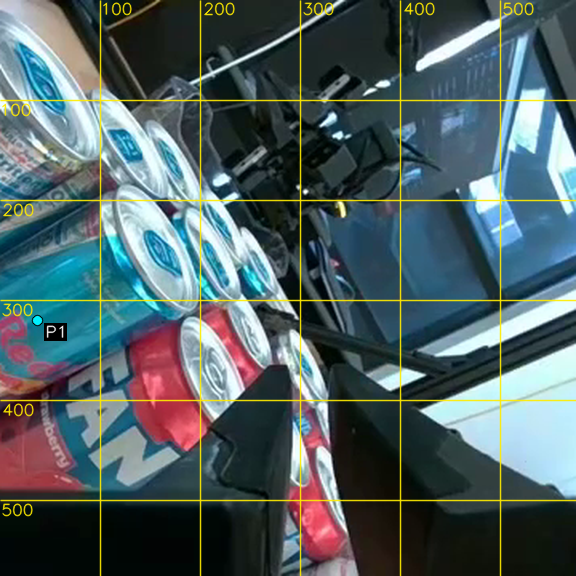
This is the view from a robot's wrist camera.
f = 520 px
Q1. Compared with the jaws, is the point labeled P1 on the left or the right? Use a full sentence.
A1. Horizontally, the point labeled P1 is offset from the gripper to the left.

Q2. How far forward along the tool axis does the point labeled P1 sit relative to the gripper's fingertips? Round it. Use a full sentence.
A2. The fingertips would come level with the point labeled P1 after a forward move of 7 cm.

